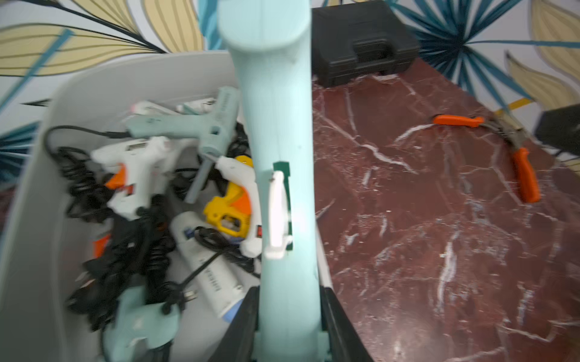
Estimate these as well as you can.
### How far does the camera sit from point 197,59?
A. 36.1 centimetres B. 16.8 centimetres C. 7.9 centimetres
A. 36.1 centimetres

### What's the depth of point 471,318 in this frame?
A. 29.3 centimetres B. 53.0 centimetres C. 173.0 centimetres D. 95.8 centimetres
A. 29.3 centimetres

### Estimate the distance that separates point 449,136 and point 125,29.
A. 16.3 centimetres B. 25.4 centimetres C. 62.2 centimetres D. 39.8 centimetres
C. 62.2 centimetres

